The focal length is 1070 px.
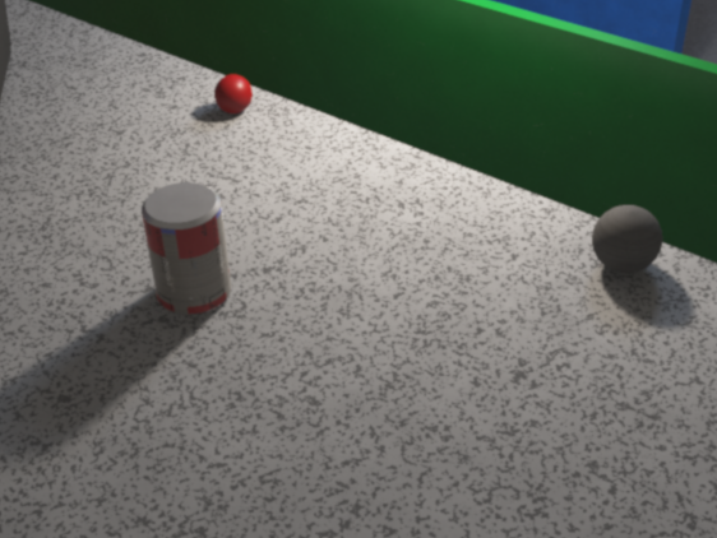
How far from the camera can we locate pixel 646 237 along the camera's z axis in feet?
3.377

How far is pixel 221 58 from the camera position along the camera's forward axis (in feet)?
5.541

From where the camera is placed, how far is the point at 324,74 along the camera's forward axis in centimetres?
156.0

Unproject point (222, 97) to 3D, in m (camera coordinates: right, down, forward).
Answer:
(-0.166, -0.210, 1.313)

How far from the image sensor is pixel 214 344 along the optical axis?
1001 millimetres

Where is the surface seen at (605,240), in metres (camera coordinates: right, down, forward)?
(0.237, -0.027, 1.040)

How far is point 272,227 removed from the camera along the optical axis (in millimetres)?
1148

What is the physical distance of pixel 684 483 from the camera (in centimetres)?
85.9

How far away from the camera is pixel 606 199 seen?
1.353 m

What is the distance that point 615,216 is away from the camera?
1.041 metres

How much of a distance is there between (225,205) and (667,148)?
51.6 centimetres

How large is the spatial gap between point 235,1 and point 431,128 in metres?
0.371

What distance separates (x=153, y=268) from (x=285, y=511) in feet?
0.961

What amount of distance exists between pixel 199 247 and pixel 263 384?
140 mm

